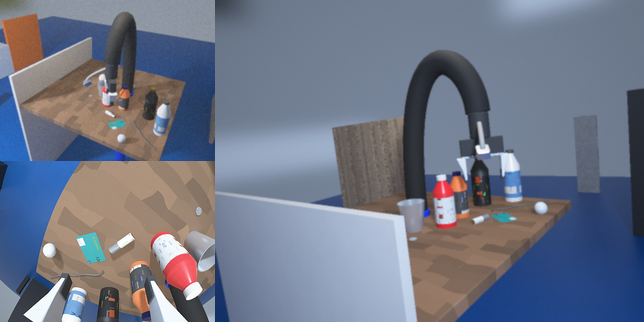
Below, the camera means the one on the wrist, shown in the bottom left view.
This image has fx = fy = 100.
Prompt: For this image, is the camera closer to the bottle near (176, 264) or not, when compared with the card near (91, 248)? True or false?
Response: true

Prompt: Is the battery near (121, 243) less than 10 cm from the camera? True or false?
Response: false

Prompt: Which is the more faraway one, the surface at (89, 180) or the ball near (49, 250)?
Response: the ball near (49, 250)

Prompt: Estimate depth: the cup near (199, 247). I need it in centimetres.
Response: 16.2 cm

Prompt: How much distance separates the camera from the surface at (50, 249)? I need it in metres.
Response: 0.241 m

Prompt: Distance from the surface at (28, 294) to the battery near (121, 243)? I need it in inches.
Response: 84.2 in

